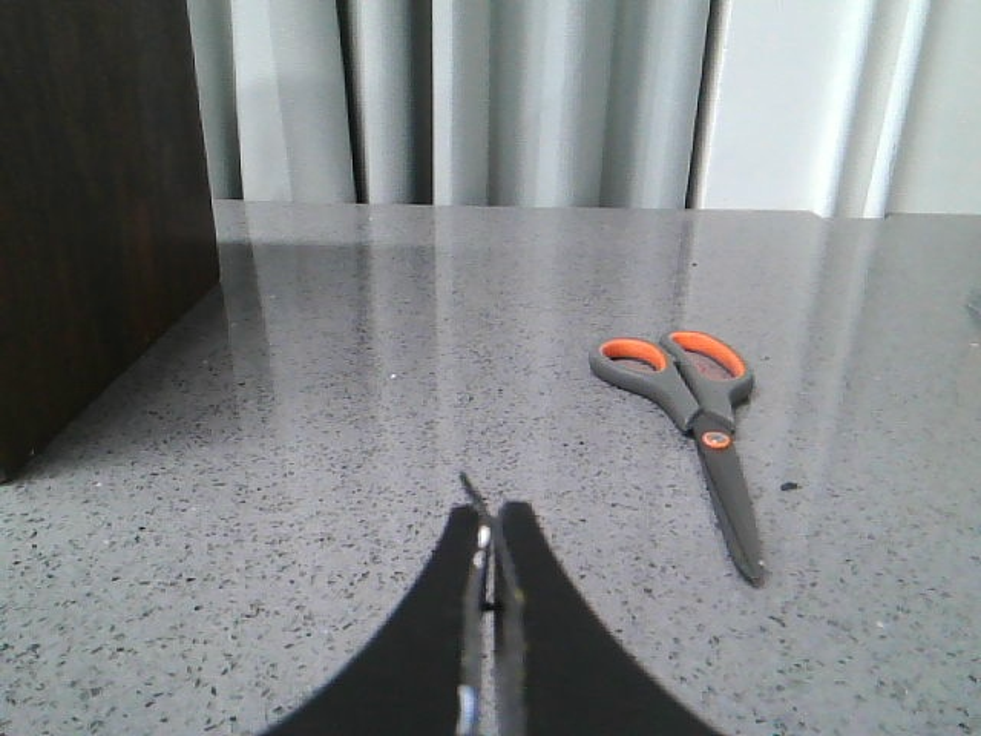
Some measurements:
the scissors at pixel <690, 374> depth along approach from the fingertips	24.3 cm
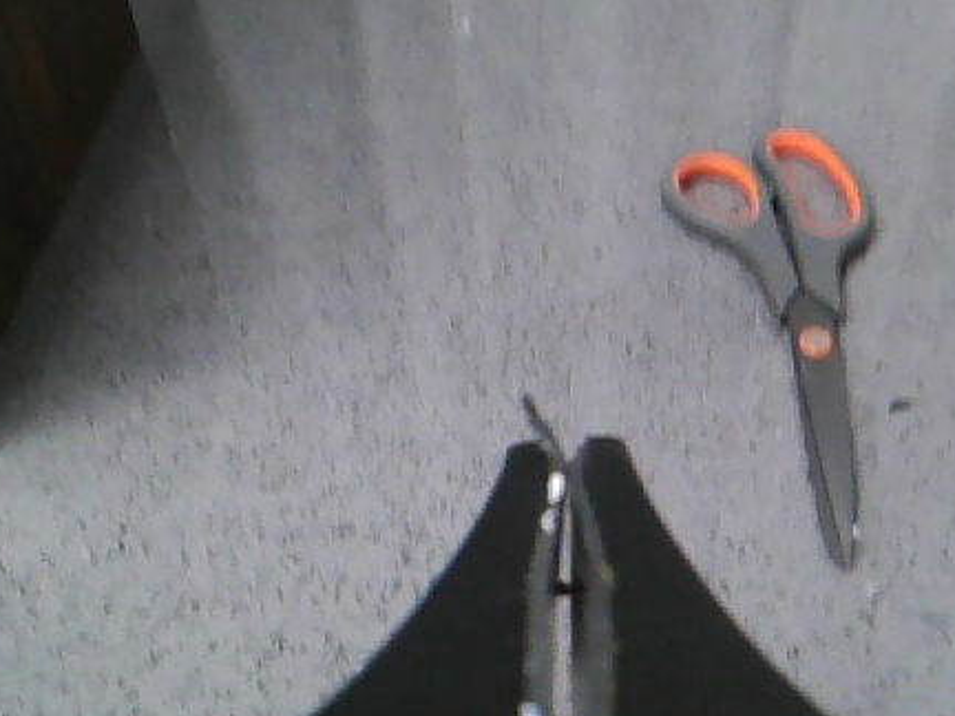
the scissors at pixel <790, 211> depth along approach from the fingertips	28.8 cm
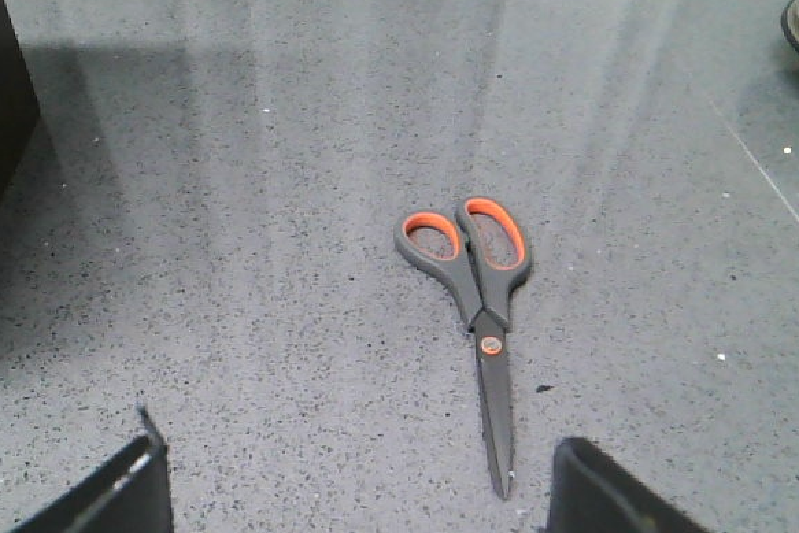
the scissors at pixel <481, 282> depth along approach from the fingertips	25.5 cm
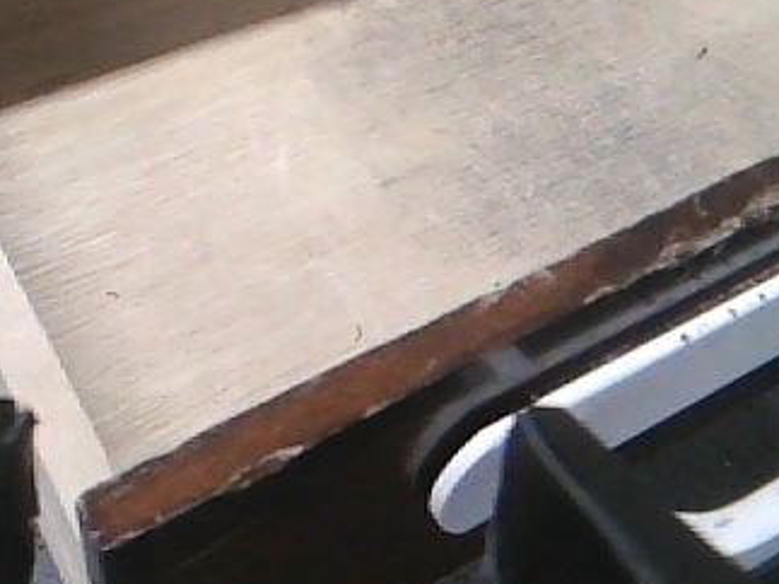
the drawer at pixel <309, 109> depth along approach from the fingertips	19.5 cm
